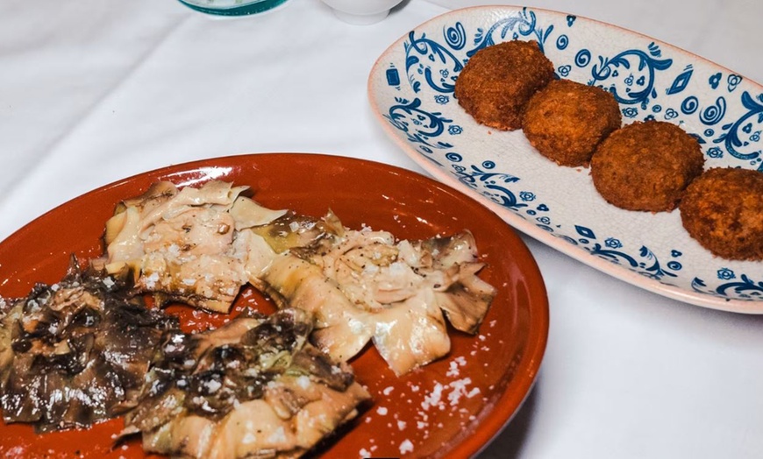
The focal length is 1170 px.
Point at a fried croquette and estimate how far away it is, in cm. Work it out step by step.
Position in the image: (646, 165)
Endpoints: (593, 178), (702, 153)
Apparent span = √((702 − 593)² + (178 − 153)²) = 112 px
Real span ≈ 5.5 cm
Distance = focal length × real span ÷ apparent span = 1170 × 5.5 ÷ 112 = 57.5 cm
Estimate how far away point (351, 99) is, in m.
0.678
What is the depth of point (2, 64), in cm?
72.0
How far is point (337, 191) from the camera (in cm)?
57.0
